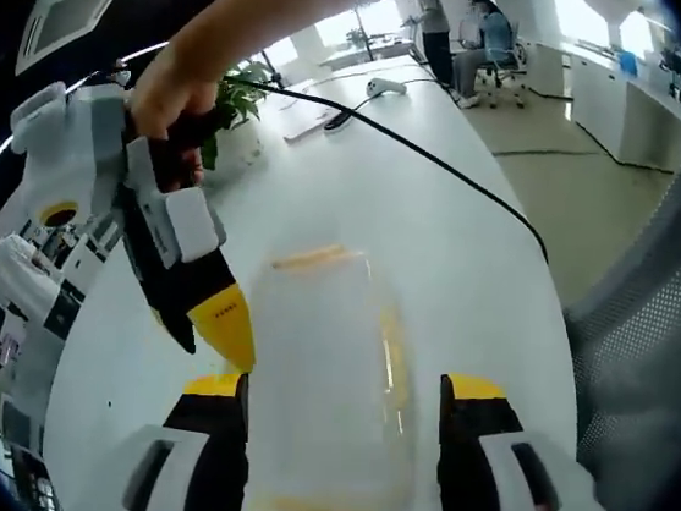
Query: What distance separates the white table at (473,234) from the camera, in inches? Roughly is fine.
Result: About 10 inches
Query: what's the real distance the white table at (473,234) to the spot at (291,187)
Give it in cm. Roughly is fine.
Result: About 31 centimetres
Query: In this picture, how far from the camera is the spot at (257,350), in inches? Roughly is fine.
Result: About 10 inches
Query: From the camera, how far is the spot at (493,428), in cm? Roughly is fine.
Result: About 6 centimetres
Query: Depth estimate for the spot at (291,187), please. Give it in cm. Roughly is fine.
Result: About 44 centimetres
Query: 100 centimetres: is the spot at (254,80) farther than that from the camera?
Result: No
